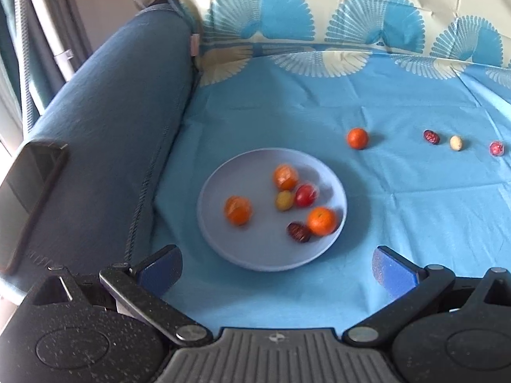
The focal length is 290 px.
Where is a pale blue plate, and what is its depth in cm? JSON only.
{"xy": [225, 240], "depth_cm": 36.1}
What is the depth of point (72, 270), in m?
0.226
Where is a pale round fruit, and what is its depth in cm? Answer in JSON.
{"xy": [456, 142], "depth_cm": 46.8}
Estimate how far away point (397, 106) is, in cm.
56.0
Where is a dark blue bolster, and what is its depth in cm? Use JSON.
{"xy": [103, 151], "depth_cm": 31.8}
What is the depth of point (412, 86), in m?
0.604
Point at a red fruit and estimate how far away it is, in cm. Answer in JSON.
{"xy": [496, 148], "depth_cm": 45.5}
